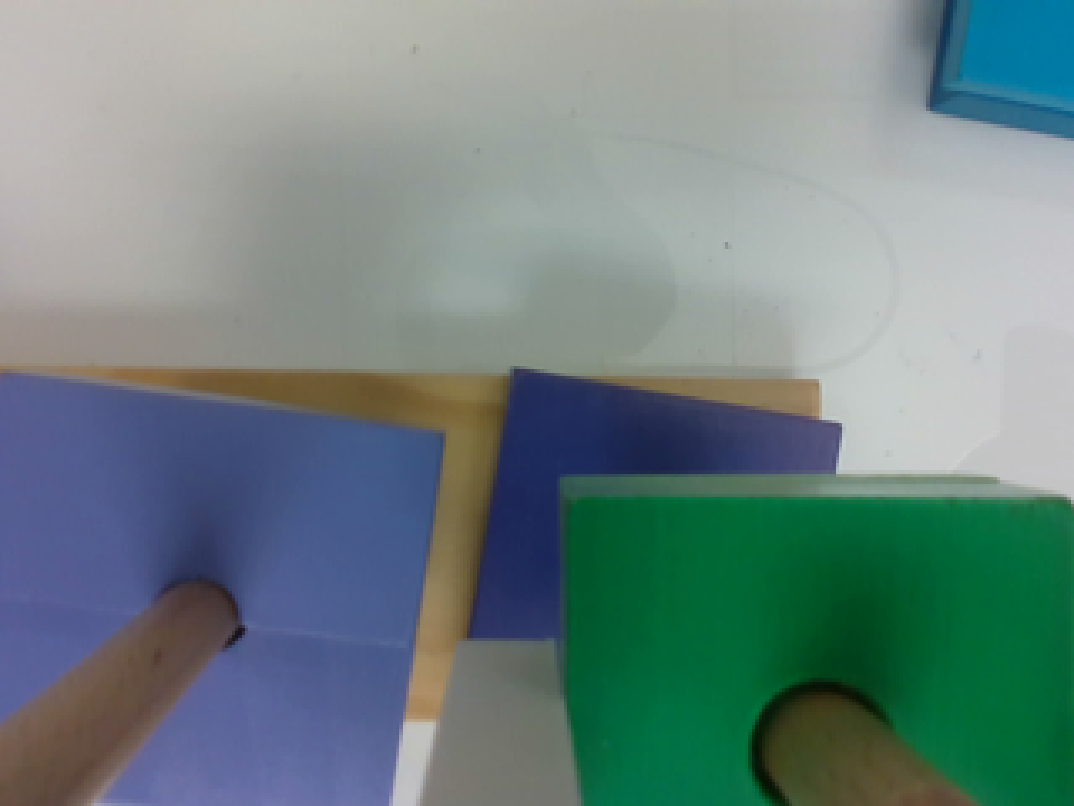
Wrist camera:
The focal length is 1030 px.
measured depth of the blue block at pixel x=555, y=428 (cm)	24.1
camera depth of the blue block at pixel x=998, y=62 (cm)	25.7
